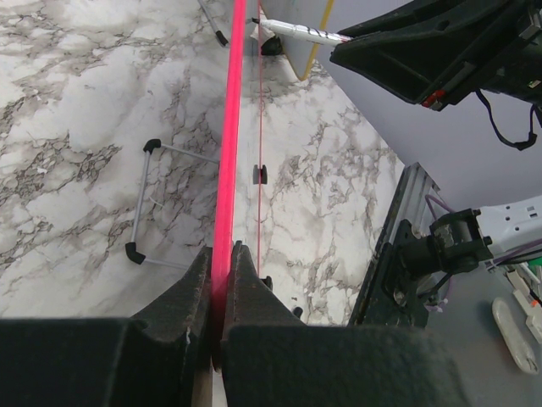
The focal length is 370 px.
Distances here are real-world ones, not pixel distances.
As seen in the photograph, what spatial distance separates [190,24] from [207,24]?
0.132ft

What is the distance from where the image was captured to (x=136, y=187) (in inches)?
15.63

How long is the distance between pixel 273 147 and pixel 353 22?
39.3 cm

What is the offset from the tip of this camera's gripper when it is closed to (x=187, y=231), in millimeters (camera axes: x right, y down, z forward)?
(-77, 12, 267)

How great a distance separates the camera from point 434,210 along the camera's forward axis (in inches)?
33.54

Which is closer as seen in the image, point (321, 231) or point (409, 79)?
point (409, 79)

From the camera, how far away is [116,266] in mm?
346

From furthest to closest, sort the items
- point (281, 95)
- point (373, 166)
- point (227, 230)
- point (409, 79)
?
point (373, 166), point (281, 95), point (409, 79), point (227, 230)

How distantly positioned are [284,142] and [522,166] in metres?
0.54

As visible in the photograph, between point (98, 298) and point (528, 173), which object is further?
point (528, 173)

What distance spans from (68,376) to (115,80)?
477 millimetres

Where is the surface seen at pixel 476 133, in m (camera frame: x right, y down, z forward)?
(0.436, -0.149, 0.815)

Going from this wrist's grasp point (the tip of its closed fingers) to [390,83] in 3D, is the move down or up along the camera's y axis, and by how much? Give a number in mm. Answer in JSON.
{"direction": "up", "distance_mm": 119}

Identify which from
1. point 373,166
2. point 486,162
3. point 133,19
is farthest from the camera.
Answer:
point 486,162

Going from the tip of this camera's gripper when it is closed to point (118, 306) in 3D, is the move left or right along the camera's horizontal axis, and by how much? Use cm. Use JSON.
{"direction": "left", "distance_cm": 12.4}

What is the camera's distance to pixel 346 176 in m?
0.69

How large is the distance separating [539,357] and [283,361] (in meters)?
1.08

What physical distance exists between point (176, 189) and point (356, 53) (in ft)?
0.81

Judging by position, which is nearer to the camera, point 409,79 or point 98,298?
point 409,79

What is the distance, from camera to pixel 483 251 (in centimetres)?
56.0

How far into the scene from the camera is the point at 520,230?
54.1 cm

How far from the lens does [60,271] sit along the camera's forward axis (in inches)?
12.29

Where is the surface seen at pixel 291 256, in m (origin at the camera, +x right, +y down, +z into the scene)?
(0.028, 0.073, 0.512)

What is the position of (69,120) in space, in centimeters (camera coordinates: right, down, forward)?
(-21.7, -8.9, 37.8)

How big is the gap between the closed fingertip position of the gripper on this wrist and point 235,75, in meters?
0.08

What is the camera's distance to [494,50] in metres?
0.27

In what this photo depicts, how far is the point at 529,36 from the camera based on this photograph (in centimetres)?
24.0
